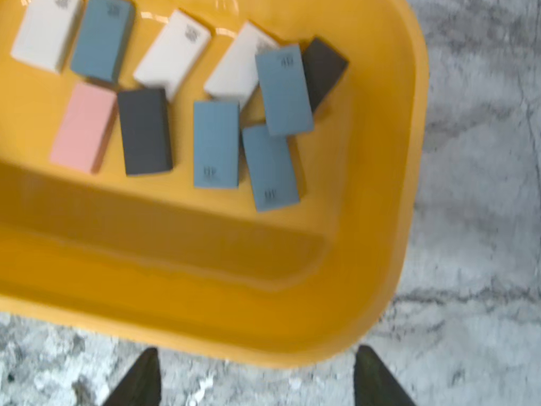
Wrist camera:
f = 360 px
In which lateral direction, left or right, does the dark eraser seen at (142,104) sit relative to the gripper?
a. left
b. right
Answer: a. left
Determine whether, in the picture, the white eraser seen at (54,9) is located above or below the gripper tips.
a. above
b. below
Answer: a. above
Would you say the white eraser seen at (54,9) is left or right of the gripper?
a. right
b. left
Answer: b. left
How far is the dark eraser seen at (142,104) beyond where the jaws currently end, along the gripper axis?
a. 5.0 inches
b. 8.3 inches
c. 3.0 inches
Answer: a. 5.0 inches
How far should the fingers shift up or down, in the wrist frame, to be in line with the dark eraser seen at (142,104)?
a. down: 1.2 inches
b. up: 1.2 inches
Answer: b. up: 1.2 inches
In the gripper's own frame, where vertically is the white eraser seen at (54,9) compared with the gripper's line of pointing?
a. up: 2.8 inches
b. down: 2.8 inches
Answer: a. up: 2.8 inches
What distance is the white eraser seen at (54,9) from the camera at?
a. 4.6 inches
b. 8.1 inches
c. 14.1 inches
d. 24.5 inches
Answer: b. 8.1 inches
